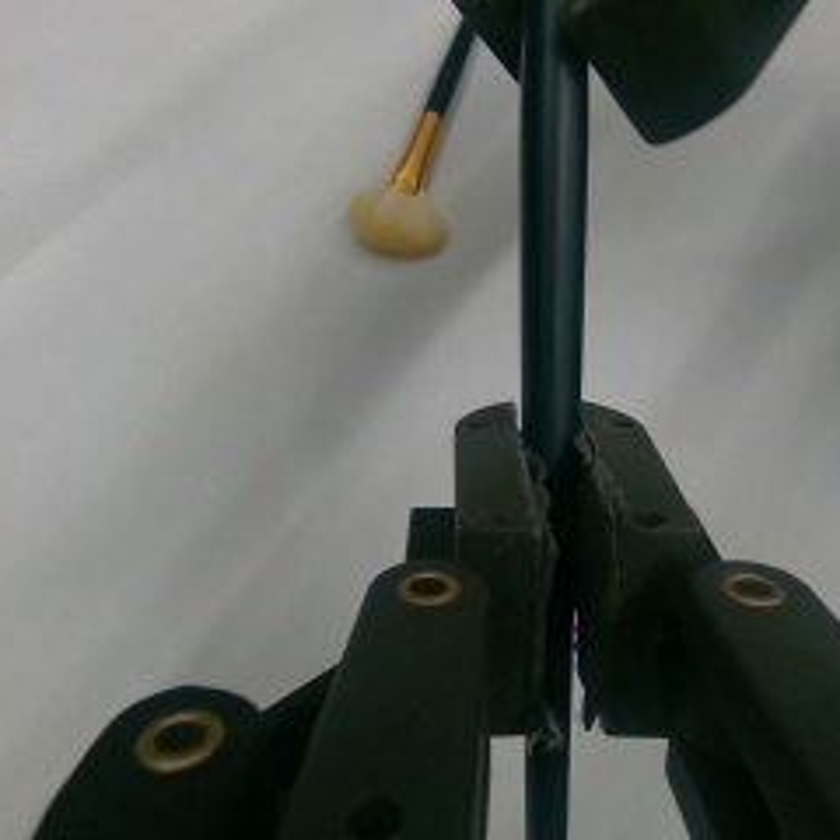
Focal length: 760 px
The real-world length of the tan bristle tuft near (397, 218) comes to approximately 1 inch.
